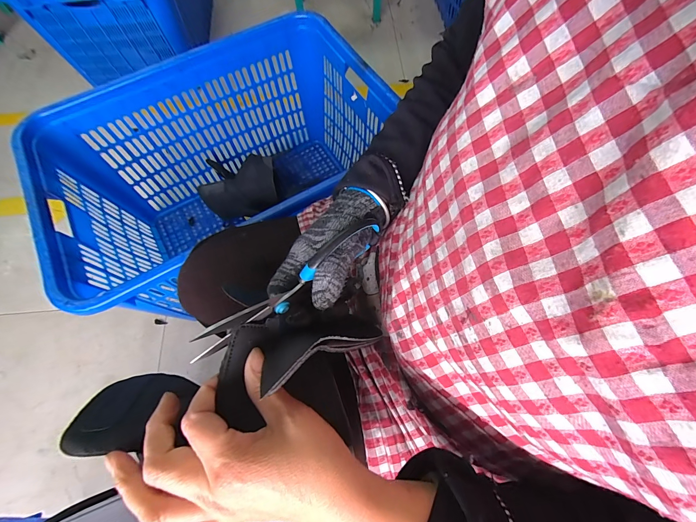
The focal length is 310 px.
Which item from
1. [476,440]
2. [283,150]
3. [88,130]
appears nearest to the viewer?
[476,440]

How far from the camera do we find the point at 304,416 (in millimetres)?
215

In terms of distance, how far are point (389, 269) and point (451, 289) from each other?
0.110 m

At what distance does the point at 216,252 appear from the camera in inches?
17.80

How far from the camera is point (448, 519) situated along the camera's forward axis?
0.638 feet

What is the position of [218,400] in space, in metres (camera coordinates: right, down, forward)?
(-0.093, 0.100, 0.226)

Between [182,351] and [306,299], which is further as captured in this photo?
[182,351]

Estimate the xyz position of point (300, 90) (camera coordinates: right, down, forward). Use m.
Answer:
(-0.143, -0.513, 0.942)

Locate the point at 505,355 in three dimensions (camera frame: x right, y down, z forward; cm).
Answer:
(8.5, 5.1, 16.8)

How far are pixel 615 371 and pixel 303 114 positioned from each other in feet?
3.473

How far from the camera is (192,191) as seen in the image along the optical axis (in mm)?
1020

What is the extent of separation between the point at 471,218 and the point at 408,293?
3.57 inches

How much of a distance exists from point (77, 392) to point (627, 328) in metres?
1.126

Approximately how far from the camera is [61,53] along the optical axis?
1.025 meters

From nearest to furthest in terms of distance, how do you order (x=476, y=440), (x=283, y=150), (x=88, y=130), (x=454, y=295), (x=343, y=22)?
(x=454, y=295) < (x=476, y=440) < (x=88, y=130) < (x=283, y=150) < (x=343, y=22)

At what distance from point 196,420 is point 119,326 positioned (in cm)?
86.1

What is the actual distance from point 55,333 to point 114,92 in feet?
2.226

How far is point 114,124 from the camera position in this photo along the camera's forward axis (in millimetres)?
757

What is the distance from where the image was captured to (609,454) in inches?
5.65

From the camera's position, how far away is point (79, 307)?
50.0cm

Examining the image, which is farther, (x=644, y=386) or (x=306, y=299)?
(x=306, y=299)

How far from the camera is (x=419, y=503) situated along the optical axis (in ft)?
0.675
